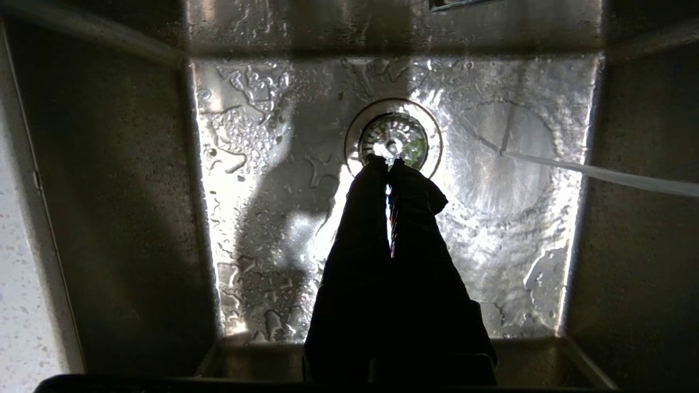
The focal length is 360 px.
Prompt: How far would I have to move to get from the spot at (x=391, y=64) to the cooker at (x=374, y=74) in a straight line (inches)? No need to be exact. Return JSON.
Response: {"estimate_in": null}

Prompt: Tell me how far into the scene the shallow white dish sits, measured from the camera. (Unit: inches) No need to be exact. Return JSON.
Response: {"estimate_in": null}

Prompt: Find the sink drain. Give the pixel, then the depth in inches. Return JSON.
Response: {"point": [417, 138], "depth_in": 17}

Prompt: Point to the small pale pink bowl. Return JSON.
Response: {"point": null}

